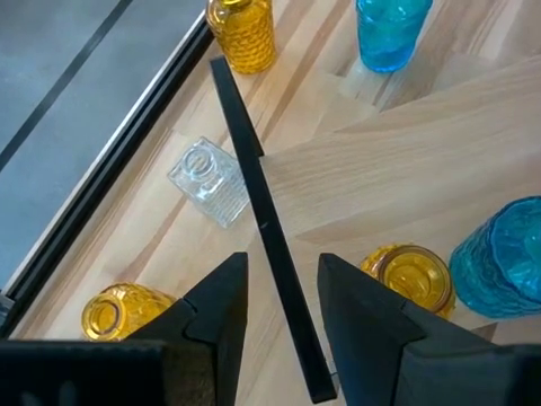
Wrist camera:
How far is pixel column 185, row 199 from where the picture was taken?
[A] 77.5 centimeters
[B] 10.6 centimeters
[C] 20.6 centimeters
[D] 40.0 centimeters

D

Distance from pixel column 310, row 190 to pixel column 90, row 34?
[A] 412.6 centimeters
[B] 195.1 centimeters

B

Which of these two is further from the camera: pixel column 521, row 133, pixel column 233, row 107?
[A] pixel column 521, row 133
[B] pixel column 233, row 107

A

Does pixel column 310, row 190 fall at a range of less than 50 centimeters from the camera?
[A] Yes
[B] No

A

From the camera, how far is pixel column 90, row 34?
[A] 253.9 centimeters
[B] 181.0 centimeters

B

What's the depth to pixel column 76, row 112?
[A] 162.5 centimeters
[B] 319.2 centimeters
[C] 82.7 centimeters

A

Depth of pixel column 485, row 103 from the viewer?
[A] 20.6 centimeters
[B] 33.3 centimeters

B

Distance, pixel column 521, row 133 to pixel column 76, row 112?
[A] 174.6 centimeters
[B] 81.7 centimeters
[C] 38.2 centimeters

A

